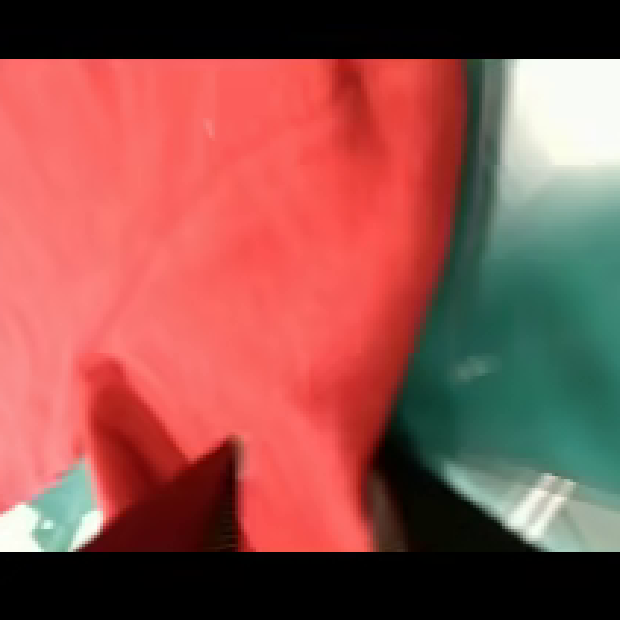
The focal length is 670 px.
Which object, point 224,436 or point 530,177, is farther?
point 224,436

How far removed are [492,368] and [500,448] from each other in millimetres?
19

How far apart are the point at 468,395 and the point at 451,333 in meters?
0.014

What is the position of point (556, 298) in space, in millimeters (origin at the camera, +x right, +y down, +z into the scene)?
(45, -2, 128)

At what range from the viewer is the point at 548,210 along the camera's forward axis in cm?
12.3

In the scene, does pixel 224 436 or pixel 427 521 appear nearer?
pixel 427 521

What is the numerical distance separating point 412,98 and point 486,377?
5.8cm

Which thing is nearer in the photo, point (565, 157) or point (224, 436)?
point (565, 157)

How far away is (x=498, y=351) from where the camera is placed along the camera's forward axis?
138 millimetres

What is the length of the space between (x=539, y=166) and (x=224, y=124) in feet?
0.227

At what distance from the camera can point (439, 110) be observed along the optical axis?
0.123 m

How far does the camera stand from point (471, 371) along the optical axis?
14.3 cm

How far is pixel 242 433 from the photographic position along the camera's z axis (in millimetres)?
179

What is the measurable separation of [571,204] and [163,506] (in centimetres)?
9.0

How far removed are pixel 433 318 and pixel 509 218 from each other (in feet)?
0.088

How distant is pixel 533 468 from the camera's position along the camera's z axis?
0.144 metres

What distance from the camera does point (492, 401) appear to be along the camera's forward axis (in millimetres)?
143

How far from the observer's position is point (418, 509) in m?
0.121

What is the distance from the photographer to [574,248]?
123 millimetres

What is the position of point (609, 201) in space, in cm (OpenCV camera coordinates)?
(5.0, -1.8, 11.7)

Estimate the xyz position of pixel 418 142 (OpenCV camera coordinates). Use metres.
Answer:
(0.020, -0.031, 0.126)
